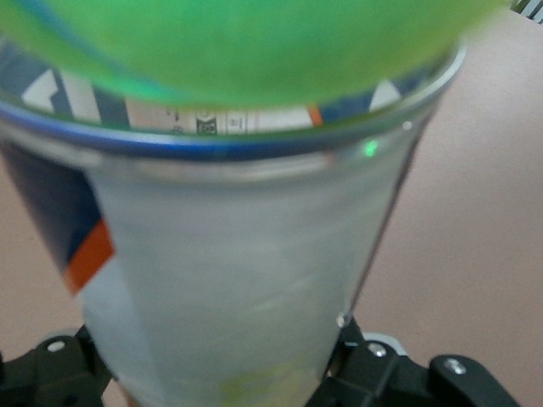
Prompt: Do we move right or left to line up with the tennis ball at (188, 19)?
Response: Left, no doubt.

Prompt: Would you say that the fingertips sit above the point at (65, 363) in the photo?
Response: Yes.

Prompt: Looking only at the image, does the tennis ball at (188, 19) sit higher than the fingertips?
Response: Yes.

